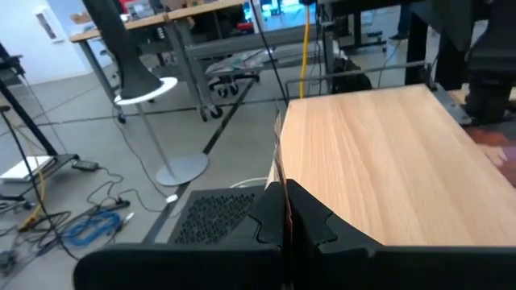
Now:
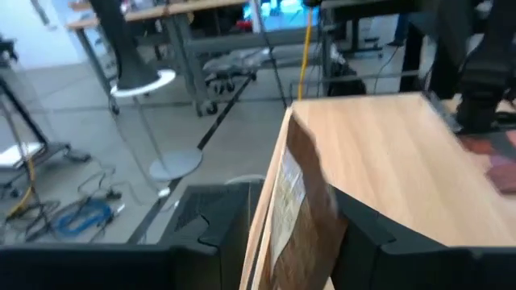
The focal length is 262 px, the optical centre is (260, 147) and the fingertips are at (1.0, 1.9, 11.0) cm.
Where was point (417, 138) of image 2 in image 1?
[421, 133]
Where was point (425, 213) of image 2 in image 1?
[432, 215]
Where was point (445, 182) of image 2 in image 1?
[453, 180]
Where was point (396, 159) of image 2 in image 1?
[399, 157]
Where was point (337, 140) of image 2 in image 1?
[336, 138]
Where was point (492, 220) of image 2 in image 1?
[508, 222]
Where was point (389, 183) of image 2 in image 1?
[391, 182]
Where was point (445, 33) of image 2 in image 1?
[449, 21]
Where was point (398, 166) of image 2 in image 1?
[402, 164]
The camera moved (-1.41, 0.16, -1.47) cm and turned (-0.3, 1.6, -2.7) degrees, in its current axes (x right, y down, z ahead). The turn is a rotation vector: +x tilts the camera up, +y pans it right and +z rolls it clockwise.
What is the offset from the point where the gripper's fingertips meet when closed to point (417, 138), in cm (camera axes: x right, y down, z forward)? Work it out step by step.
In image 1: (421, 133)
Lens distortion: small
Corrected for the turn = (421, 133) rotated by (0.3, -1.6, 2.7) degrees = (412, 139)
Parallax in x = 412 - 417 = -5 px, too small to triangulate
Depth by eye ≈ 30.0 cm
Right of the camera ≈ 18.2 cm
Down from the camera ≈ -1.0 cm
From the fingertips = (right, down, depth) - fingertips = (18.2, -1.0, 30.0) - (1.0, 1.9, 11.0) = (17.2, -2.9, 19.0) cm
Between the fingers? no
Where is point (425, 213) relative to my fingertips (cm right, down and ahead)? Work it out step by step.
In image 1: (432, 215)
Lens distortion: small
Corrected for the turn = (432, 215) rotated by (0.3, -1.6, 2.7) degrees = (418, 220)
Parallax in x = 418 - 425 = -7 px, too small to triangulate
Depth by eye ≈ 21.4 cm
Right of the camera ≈ 13.6 cm
Down from the camera ≈ 5.5 cm
From the fingertips = (right, down, depth) - fingertips = (13.6, 5.5, 21.4) - (1.0, 1.9, 11.0) = (12.6, 3.6, 10.4) cm
Between the fingers? no
